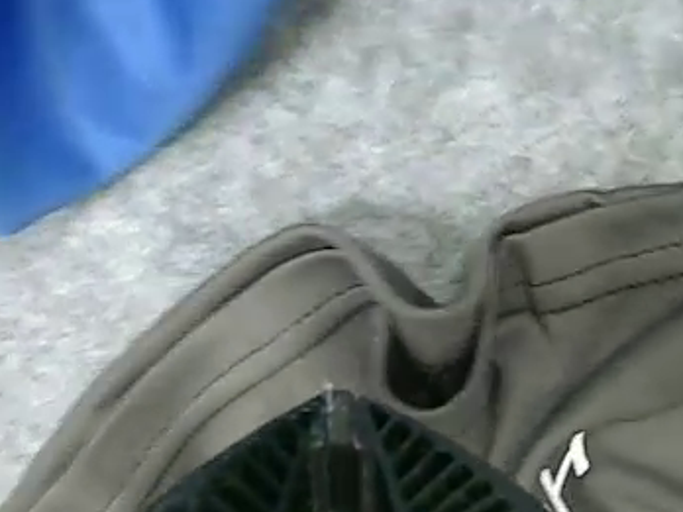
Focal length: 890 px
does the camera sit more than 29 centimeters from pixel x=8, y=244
nope
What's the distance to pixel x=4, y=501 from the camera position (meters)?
Roughly 0.205 meters.
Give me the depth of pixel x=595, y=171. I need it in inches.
6.9 inches.
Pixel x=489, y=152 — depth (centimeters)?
Roughly 17.5 centimeters from the viewpoint.
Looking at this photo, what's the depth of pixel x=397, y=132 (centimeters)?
The depth is 17.5 centimeters.
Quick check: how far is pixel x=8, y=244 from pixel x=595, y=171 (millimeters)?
~119 millimeters
